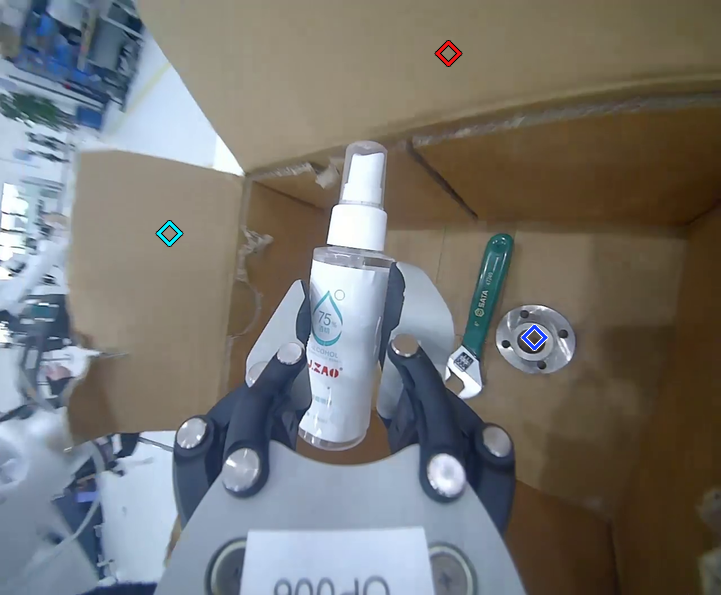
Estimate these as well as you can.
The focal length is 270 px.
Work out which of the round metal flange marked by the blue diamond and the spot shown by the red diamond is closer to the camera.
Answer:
the spot shown by the red diamond
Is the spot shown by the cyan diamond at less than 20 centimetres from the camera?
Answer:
no
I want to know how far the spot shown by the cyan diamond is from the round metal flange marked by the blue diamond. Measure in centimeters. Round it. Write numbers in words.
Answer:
thirty-three centimetres
